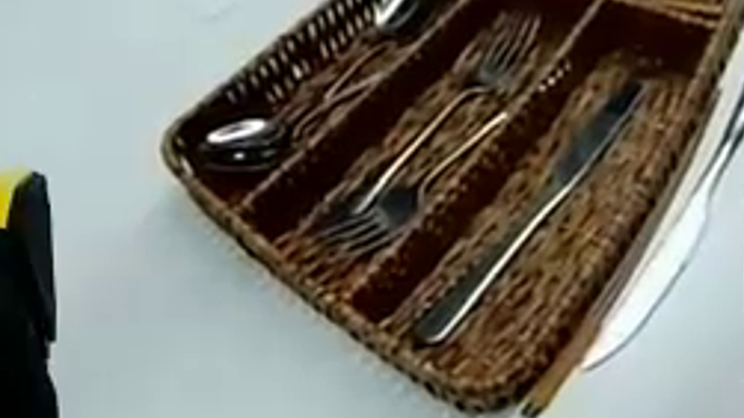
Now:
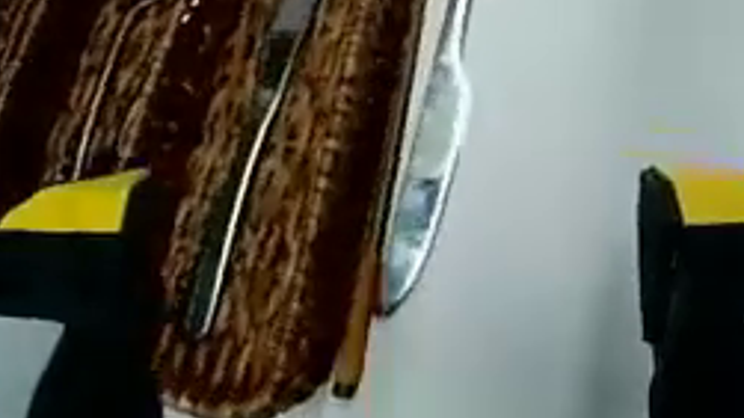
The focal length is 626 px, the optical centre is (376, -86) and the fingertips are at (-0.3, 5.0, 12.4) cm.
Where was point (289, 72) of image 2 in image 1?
[580, 176]
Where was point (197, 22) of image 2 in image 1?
[528, 115]
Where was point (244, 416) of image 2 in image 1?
[463, 405]
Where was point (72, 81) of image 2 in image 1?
[392, 126]
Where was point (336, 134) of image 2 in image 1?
[609, 233]
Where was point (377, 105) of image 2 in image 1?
[639, 217]
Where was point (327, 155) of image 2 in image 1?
[598, 244]
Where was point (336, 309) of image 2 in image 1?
[559, 346]
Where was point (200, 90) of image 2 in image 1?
[504, 167]
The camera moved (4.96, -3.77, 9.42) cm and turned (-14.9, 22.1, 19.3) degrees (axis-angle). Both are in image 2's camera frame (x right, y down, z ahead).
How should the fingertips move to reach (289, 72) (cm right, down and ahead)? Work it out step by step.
Match in image 1: (580, 176)
Lens distortion: too large to triangulate
Estimated depth ≈ 27.4 cm
Right of the camera ≈ -4.0 cm
Down from the camera ≈ 7.1 cm
Offset = (right, down, depth) - fingertips = (-4.0, 7.1, 27.4) - (-0.3, 5.0, 12.4) = (-3.7, 2.1, 15.0) cm
Between the fingers? no
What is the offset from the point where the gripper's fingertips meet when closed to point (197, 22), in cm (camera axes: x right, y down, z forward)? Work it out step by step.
Match in image 1: (528, 115)
Lens distortion: too large to triangulate
Estimated depth ≈ 27.0 cm
Right of the camera ≈ -8.1 cm
Down from the camera ≈ 4.9 cm
Offset = (right, down, depth) - fingertips = (-8.1, 4.9, 27.0) - (-0.3, 5.0, 12.4) = (-7.8, -0.1, 14.6) cm
Between the fingers? no
